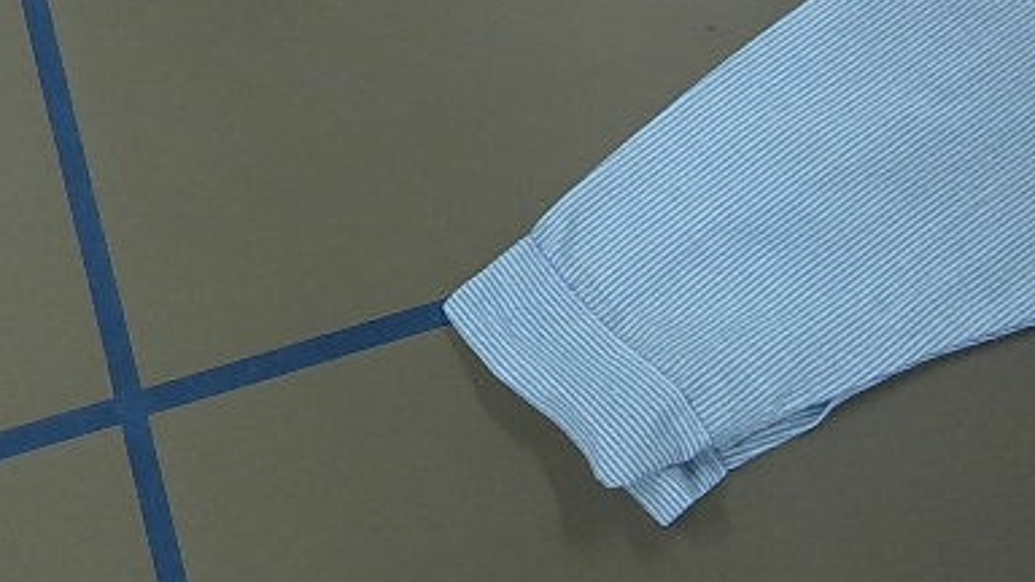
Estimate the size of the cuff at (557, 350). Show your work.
Actual span ≈ 11.3 cm
Endpoints: (481, 272), (697, 494)
Span in the image = sqrt((697 - 481)^2 + (494 - 272)^2) = 310 px
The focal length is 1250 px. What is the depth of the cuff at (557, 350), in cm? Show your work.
Distance = focal length * actual span / span in the image = 1250 * 11.3 / 310 = 45.6 cm
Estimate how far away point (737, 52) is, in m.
0.507
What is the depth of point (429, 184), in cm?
48.8
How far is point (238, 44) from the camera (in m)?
0.499
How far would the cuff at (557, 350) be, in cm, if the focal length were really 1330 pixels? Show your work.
Distance = focal length * actual span / span in the image = 1330 * 11.3 / 310 = 48.5 cm
